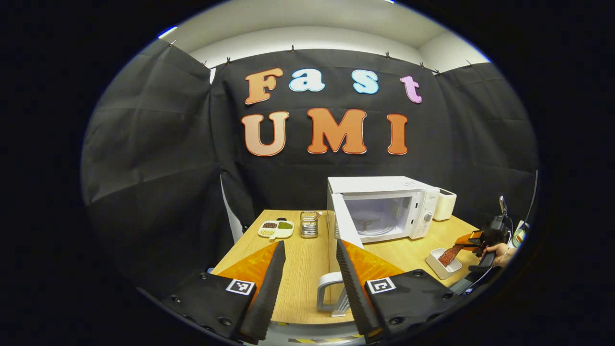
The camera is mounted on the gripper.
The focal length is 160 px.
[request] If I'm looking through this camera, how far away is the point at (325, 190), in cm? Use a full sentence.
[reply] The z-distance from the camera to the point at (325, 190) is 95.5 cm.
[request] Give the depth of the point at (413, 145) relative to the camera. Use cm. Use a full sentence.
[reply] From where the picture was taken, the point at (413, 145) is about 86.3 cm away.
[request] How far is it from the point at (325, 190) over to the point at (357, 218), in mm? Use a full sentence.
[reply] The real-world distance between the point at (325, 190) and the point at (357, 218) is approximately 369 mm.
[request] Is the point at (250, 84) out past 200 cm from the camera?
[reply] No
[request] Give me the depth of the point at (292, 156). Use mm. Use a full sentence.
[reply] The range from the camera to the point at (292, 156) is 931 mm.
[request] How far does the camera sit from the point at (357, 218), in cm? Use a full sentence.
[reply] In this image, the depth of the point at (357, 218) is roughly 61.7 cm.
